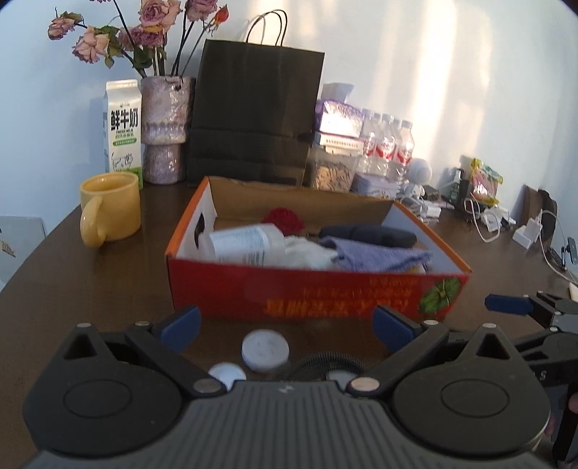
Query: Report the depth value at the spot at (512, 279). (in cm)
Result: I'd say 42.0 cm.
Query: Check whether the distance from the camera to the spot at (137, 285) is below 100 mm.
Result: Nope
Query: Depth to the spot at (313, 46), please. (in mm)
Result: That's 544 mm.
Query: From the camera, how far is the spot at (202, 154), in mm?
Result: Close to 538 mm.
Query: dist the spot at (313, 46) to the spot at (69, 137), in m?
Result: Around 0.703 m, point to point.
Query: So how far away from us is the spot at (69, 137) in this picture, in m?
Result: The spot at (69, 137) sits about 0.528 m away.
